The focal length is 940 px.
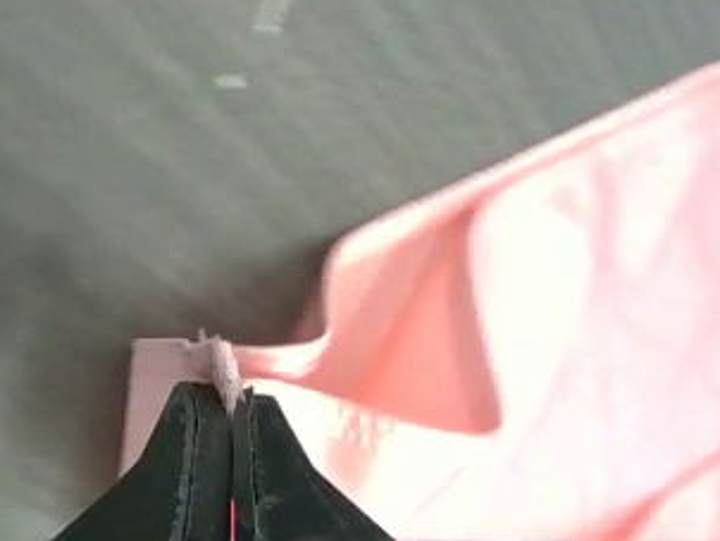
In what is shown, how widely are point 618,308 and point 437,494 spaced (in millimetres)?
97

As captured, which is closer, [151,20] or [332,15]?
[151,20]

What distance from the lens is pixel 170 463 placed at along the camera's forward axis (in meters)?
0.11

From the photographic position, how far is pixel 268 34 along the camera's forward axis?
19.3cm

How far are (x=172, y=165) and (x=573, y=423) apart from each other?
0.586 ft

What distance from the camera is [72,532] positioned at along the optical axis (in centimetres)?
8.5

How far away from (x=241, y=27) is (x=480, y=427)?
0.13 meters

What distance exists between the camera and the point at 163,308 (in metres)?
0.18

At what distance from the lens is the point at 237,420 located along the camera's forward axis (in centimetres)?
12.8

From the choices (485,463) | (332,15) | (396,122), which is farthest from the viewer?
(485,463)

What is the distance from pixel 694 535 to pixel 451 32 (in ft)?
0.82

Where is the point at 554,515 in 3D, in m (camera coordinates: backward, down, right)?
(-0.309, 0.079, 0.062)

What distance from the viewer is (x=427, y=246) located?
0.786ft

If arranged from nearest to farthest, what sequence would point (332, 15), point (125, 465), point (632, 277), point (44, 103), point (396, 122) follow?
1. point (44, 103)
2. point (125, 465)
3. point (332, 15)
4. point (396, 122)
5. point (632, 277)

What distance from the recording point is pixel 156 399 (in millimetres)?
172

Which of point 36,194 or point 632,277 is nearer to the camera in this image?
point 36,194

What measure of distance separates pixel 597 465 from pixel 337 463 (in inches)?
5.25

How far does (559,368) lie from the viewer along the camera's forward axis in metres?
0.29

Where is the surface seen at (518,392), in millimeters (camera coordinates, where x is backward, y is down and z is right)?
(-280, 36, 46)

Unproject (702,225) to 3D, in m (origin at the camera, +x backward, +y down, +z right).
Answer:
(-0.348, -0.016, 0.120)

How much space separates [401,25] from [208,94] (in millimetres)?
59

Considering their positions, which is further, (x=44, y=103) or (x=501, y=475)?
(x=501, y=475)

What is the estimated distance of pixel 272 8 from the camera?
193 millimetres
